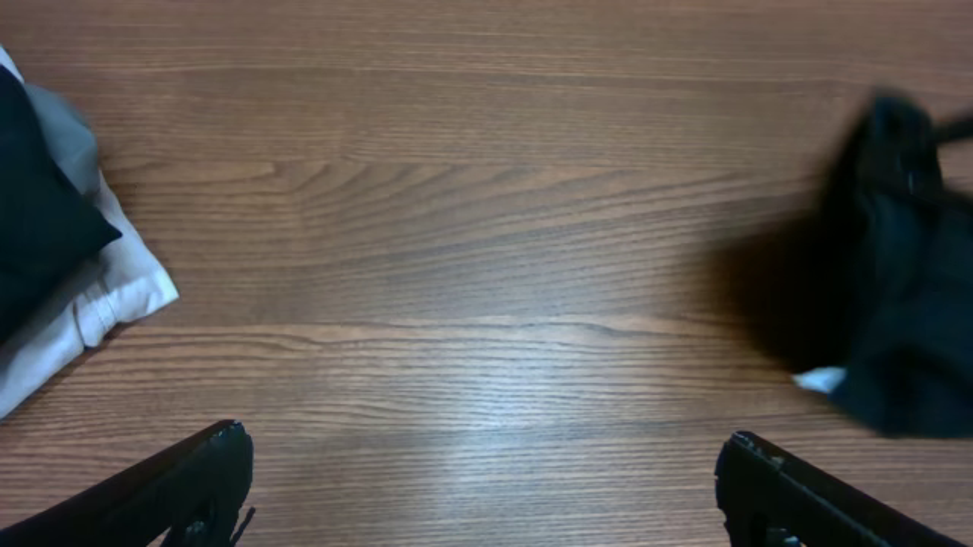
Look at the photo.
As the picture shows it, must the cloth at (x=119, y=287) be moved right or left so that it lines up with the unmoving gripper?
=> right
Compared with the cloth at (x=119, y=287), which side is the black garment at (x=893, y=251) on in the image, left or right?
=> right
